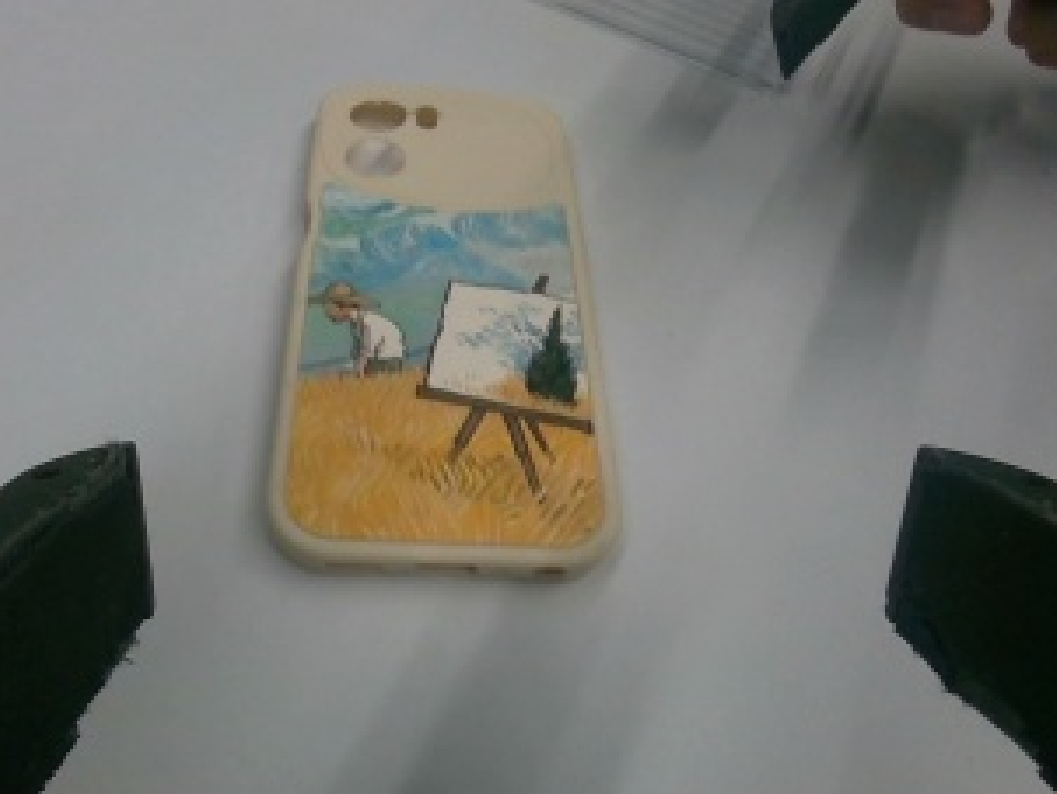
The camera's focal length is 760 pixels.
Operator: Check whether the width of the phone case near (442, 463) is under 4 centimeters. Answer yes or no.
Robot: No.
Operator: How much distance separates the camera from the phone case near (442, 463)? A rough figure will do.
Robot: Roughly 18 centimeters.
